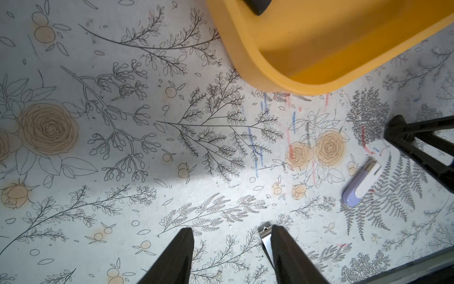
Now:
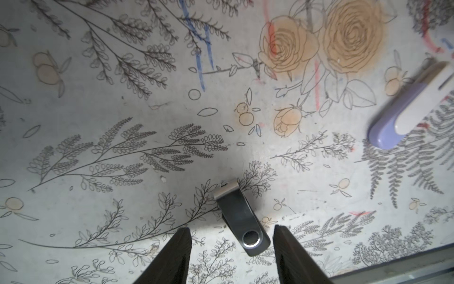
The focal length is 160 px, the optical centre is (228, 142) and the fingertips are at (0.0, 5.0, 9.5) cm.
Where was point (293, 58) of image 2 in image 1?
[301, 160]
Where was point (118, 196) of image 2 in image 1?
[204, 238]
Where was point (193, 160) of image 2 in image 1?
[248, 215]
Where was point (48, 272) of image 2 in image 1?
out of view
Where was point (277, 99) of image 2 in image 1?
[293, 180]
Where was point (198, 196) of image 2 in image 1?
[248, 237]
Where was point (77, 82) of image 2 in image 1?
[196, 176]
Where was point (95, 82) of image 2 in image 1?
[205, 176]
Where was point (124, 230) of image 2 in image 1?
[203, 260]
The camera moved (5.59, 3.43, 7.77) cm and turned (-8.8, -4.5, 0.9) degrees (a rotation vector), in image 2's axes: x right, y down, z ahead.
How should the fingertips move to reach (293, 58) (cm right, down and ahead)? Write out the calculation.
Match in image 1: (301, 160)
Lens distortion: small, but non-square pixels can throw off triangulation
Estimated depth ≈ 8.9 cm
Right of the camera ≈ 3.6 cm
Down from the camera ≈ -4.3 cm
Offset = (right, down, depth) - fingertips = (3.6, -4.3, 8.9) - (0.0, 5.0, 9.5) = (3.6, -9.3, -0.6) cm
Between the fingers? no
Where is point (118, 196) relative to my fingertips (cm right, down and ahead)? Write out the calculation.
Match in image 1: (204, 238)
Lens distortion: small
Corrected for the turn = (204, 238) rotated by (8.8, 4.5, -0.9) degrees = (219, 207)
Disparity in x = 219 - 118 = 101 px
Pixels from centre = 219 - 228 = -9 px
Depth = (focal length · move right - pixels from centre · move ahead) / disparity = (160 · 5.59 - (-9) · 7.77) / 101 = (894.4 - (-69.93)) / 101 = 964.33 / 101 = 9.5 cm
Right of the camera ≈ -6.6 cm
Down from the camera ≈ 3.0 cm
Offset = (right, down, depth) - fingertips = (-6.6, 3.0, 9.5) - (0.0, 5.0, 9.5) = (-6.6, -2.0, 0.0) cm
Between the fingers? no
